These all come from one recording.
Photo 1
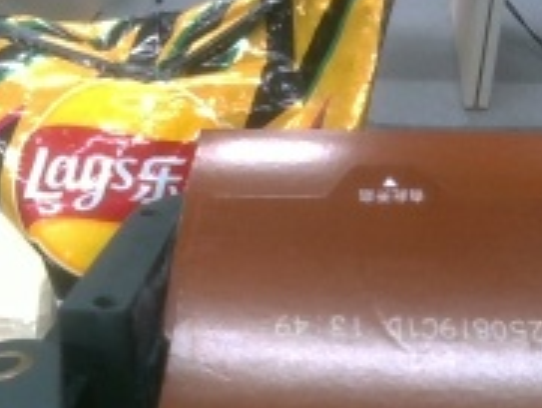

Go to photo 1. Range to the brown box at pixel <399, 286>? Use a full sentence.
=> The brown box at pixel <399, 286> has a depth from the camera of 7.6 cm.
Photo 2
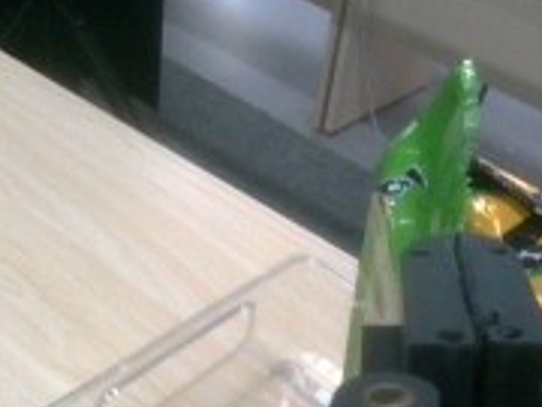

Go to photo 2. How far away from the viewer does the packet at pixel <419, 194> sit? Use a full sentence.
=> The packet at pixel <419, 194> is at a depth of 14.4 cm.
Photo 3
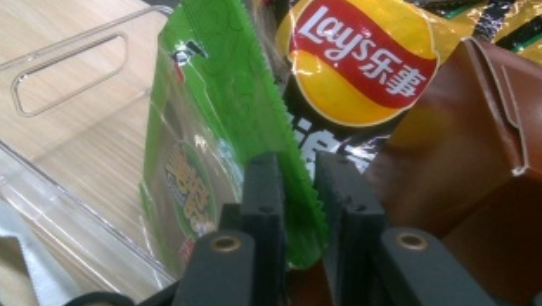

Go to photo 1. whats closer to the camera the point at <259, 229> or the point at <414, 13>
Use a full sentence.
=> In the depth comparison of the point at <259, 229> and the point at <414, 13>, the closer one is the point at <259, 229>.
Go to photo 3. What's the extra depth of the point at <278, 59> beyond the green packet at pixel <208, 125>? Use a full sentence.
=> Relative to the camera, the point at <278, 59> is deeper than the green packet at pixel <208, 125> by 2.1 cm.
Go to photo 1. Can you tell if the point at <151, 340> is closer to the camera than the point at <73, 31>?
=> yes
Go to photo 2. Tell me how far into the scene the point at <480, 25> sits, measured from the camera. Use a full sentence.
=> The point at <480, 25> has a depth from the camera of 144.0 cm.
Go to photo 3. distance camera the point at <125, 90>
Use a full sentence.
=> The distance from the camera to the point at <125, 90> is 31.7 cm.
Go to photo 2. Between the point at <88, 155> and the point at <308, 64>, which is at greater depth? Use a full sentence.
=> Of the point at <88, 155> and the point at <308, 64>, the one with the larger depth is the point at <308, 64>.
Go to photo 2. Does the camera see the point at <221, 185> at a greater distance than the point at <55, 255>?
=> yes
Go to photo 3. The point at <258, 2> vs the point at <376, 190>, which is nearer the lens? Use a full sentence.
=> Between the point at <258, 2> and the point at <376, 190>, the one that comes first in depth is the point at <376, 190>.
